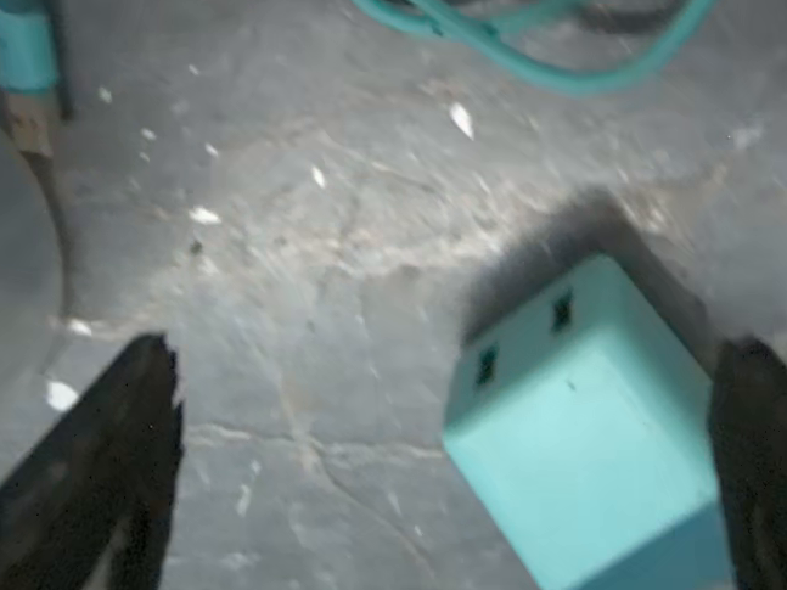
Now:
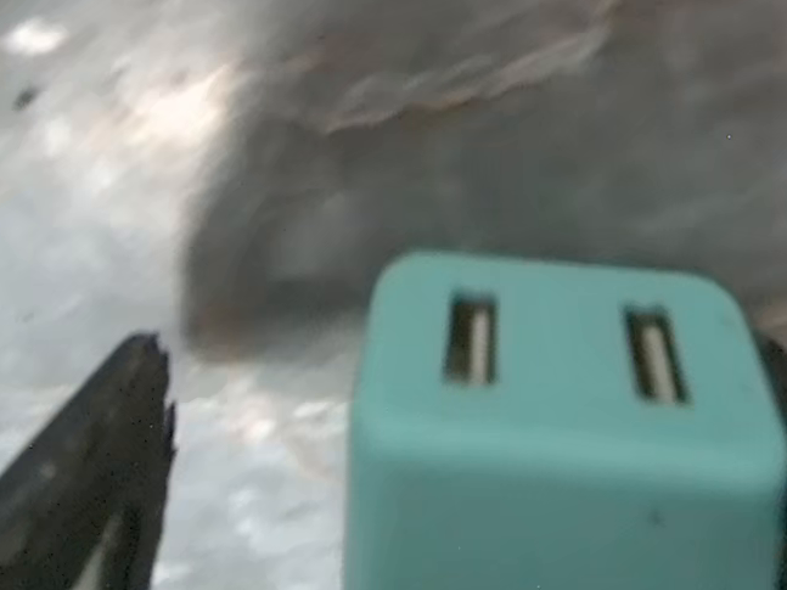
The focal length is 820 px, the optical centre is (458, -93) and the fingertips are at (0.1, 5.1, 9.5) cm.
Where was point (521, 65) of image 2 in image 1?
[463, 246]
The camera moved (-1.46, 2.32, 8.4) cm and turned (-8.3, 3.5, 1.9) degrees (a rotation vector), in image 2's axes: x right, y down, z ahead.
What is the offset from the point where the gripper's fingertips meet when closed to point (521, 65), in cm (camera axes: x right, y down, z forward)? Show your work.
Same point in image 1: (463, 246)
Lens distortion: small
With the camera's turn undone = (463, 246) rotated by (8.3, -3.5, -1.9) degrees = (423, 115)
Shift in x = 423 - 521 = -98 px
Pixels from centre = 423 - 458 = -35 px
Depth = (focal length · move right - pixels from centre · move ahead) / shift = (820 · (-1.46) - (-35) · 8.4) / (-98) = (-1197.2 - (-294)) / (-98) = -903.2 / (-98) = 9.2 cm
Right of the camera = (x - centre x) · depth / focal length = (521 - 458) · 9.2 / 820 = 0.7 cm
Down from the camera = (y - centre y) · depth / focal length = (65 - (-93)) · 9.2 / 820 = 1.8 cm
From the fingertips = (right, down, depth) - fingertips = (0.7, 1.8, 9.2) - (0.1, 5.1, 9.5) = (0.6, -3.3, -0.3) cm
Between the fingers? no
